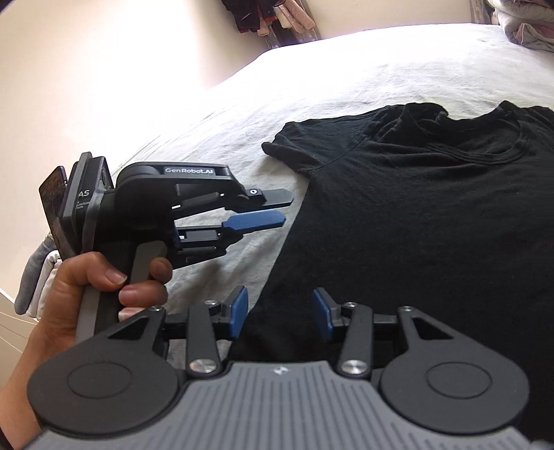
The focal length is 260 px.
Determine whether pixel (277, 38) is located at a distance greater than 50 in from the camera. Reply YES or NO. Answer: YES
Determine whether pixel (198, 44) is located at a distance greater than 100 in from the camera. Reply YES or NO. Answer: NO
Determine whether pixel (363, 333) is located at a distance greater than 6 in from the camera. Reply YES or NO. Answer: NO
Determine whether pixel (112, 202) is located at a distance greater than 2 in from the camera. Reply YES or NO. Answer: YES
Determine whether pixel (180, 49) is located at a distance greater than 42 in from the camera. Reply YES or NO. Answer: YES
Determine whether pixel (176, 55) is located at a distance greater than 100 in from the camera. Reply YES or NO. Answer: NO
